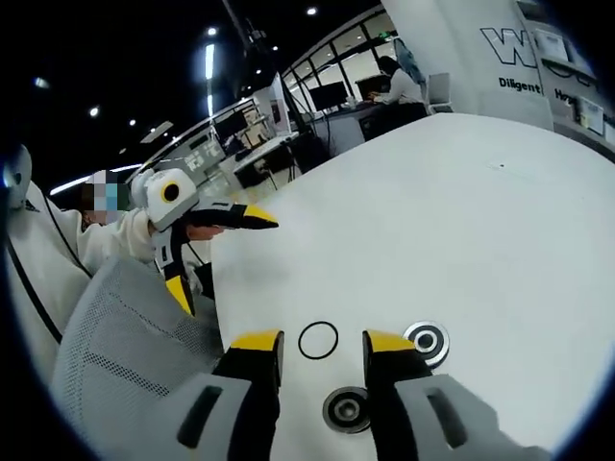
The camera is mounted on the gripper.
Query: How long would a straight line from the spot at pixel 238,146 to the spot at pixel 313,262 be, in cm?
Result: approximately 384.4 cm
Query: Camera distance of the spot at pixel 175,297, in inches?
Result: approximately 6.6 in
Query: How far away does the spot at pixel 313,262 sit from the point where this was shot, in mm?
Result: approximately 283 mm
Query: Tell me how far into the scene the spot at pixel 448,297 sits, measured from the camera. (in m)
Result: approximately 0.165 m
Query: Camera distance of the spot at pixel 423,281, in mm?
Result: approximately 192 mm
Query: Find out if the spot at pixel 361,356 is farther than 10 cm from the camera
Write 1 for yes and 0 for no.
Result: 1
